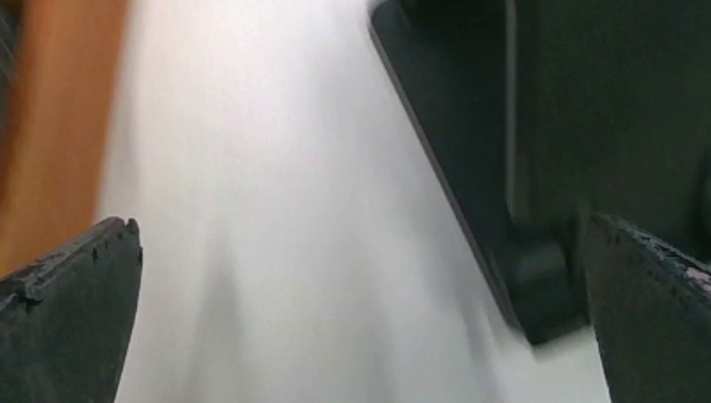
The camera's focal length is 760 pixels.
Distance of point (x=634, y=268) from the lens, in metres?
0.122 m.
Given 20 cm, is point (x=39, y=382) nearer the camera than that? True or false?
True.
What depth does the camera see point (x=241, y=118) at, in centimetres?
22.5 cm.
